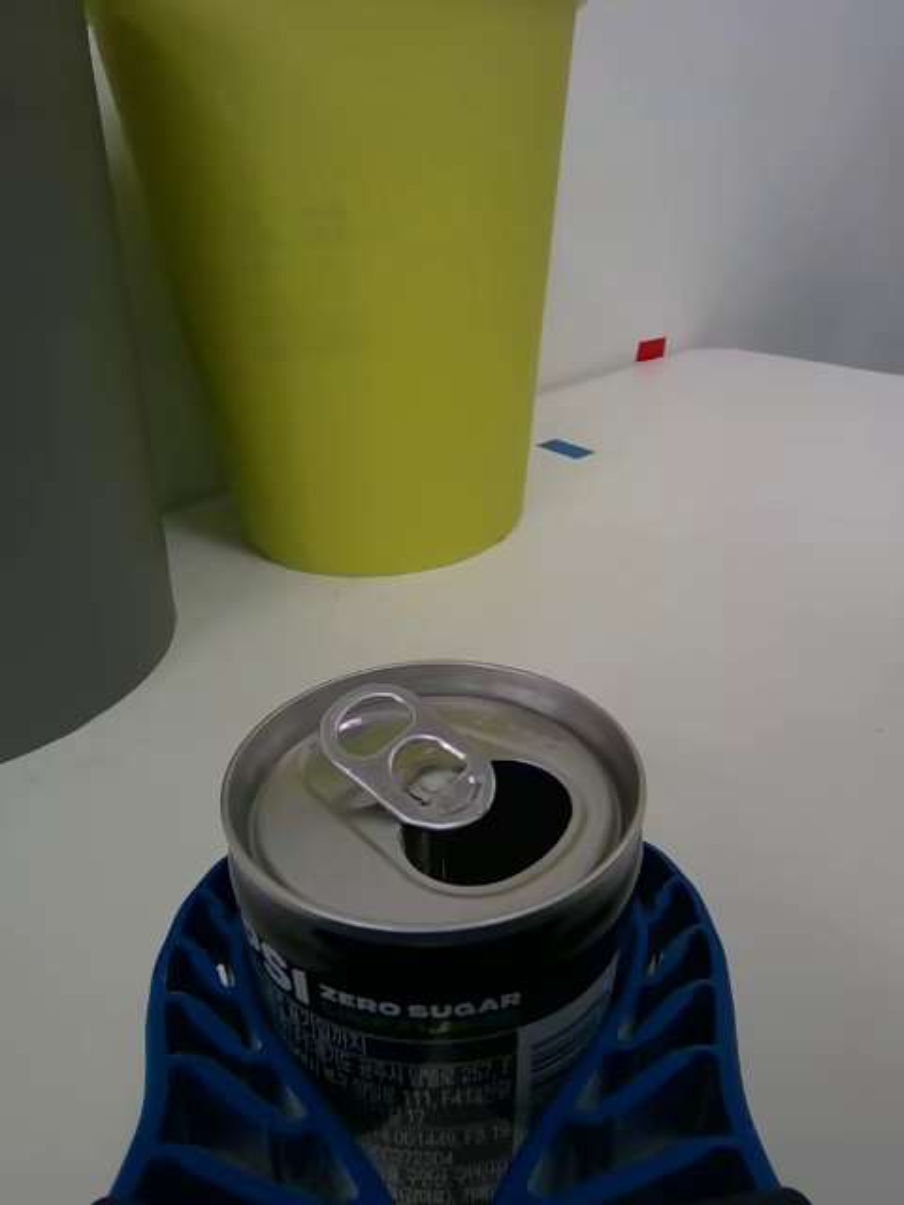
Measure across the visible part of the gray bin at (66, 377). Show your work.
Real size ≈ 22.0 cm
Edges: (87, 46), (87, 720)
Apparent size = 720 − 46 = 674 px
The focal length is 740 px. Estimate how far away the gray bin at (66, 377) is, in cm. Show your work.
Distance from the camera = focal length × real size / apparent size = 740 × 22.0 / 674 = 24.2 cm
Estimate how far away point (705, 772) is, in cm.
23.5
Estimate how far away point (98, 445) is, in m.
0.247
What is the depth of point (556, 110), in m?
0.298
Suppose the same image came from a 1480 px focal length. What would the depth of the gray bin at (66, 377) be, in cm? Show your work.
Distance from the camera = focal length × real size / apparent size = 1480 × 22.0 / 674 = 48.3 cm
